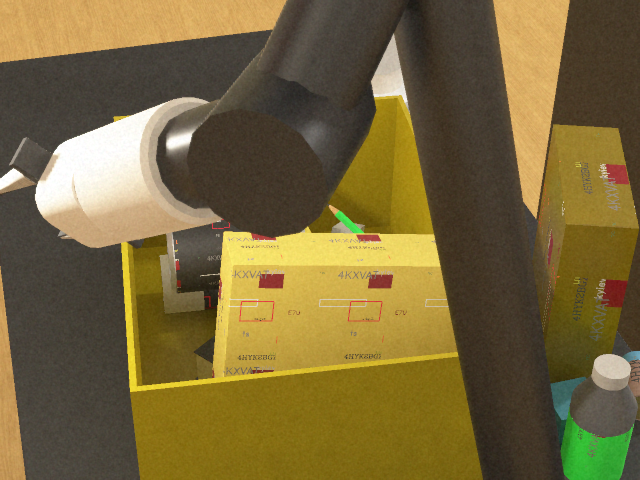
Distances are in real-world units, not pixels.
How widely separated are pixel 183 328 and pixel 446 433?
1.101 feet

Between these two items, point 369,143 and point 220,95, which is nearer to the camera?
point 369,143

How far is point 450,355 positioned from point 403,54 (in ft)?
1.368

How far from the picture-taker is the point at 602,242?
1008mm

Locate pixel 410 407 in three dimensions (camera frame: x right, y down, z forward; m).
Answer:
(0.073, 0.135, 0.957)

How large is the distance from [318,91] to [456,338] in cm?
20.6

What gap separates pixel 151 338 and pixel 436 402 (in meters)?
0.352

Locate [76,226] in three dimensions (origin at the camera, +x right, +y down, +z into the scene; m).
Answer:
(-0.132, -0.007, 0.646)

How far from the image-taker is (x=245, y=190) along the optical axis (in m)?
0.508

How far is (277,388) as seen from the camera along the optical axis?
91.9 cm

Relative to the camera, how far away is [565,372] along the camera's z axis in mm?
1102

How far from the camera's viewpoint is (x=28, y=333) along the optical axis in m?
1.199

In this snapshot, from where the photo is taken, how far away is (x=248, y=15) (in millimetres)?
3404

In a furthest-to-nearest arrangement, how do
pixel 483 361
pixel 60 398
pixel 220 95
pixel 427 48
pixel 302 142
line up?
pixel 220 95 → pixel 60 398 → pixel 483 361 → pixel 427 48 → pixel 302 142

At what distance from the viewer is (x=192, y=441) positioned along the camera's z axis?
939 millimetres

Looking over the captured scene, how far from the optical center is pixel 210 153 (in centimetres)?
50.3

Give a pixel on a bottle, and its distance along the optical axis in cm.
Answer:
(599,422), 98.1 cm

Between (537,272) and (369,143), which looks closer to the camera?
(537,272)
